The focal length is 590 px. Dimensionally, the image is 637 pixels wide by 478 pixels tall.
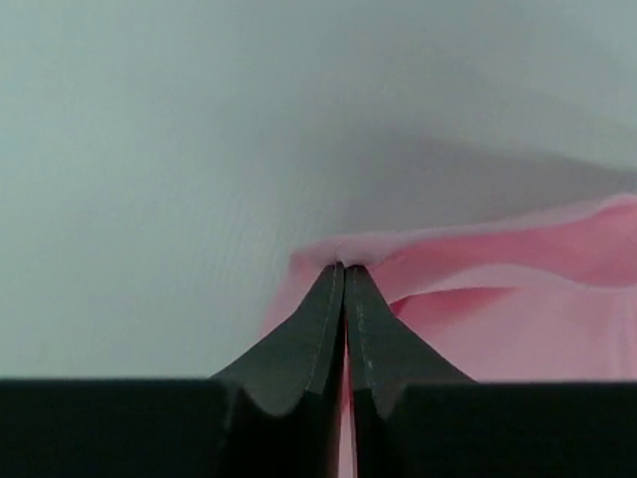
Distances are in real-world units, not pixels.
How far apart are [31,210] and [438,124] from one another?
0.672ft

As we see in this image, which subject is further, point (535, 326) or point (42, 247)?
point (42, 247)

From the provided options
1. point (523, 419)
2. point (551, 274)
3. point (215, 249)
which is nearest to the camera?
point (523, 419)

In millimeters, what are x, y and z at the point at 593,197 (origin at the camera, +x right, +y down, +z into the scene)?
(117, -18, 241)

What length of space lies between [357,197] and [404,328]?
161 millimetres

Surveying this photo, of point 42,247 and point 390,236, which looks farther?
point 42,247

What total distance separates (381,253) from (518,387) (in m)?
0.21

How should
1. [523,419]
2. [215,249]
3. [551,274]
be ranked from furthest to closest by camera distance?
[215,249] > [551,274] > [523,419]

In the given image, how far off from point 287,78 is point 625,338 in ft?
0.61

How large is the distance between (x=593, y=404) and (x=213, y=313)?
0.821ft

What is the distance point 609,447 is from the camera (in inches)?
1.21

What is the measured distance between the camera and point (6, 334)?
1.000 feet

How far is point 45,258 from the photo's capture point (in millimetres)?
297

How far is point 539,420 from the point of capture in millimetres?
32

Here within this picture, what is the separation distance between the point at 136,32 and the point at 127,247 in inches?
4.12

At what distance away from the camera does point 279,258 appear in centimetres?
26.5

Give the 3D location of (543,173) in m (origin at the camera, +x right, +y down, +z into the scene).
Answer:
(0.097, -0.028, 0.245)

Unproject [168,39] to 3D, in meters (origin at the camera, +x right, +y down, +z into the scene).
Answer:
(-0.072, -0.096, 0.279)

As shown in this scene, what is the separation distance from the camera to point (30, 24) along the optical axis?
0.972ft

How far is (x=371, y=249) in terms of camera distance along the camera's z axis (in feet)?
0.82

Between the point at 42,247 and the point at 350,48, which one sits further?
the point at 42,247

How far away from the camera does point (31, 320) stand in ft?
0.99

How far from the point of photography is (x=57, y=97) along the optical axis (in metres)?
0.29
